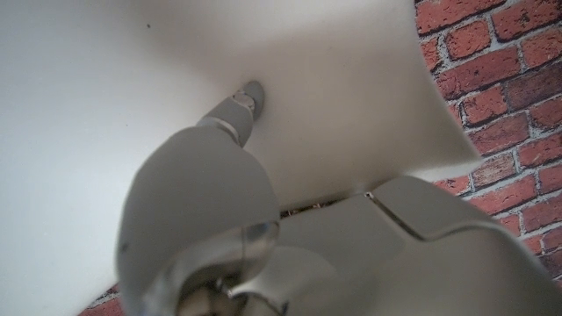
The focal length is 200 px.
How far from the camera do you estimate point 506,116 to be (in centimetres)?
42.9

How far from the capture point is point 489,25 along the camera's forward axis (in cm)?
40.4

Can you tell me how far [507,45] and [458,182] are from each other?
0.912 ft

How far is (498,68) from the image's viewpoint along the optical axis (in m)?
0.41

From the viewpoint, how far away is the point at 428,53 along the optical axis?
41.2 cm

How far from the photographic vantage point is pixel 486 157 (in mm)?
443

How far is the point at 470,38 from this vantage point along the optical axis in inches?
16.06

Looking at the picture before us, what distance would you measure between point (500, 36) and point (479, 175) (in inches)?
10.65

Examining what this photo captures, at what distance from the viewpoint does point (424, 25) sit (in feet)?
1.33

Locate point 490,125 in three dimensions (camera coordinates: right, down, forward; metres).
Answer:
(0.471, -0.075, 0.432)

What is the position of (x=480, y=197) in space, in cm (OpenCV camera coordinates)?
(47.6, 7.3, 45.6)

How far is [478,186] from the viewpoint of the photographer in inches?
17.80

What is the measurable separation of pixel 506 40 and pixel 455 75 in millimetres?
117

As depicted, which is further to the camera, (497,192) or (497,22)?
(497,192)

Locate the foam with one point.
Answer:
(106, 97)

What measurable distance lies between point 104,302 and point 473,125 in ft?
3.11
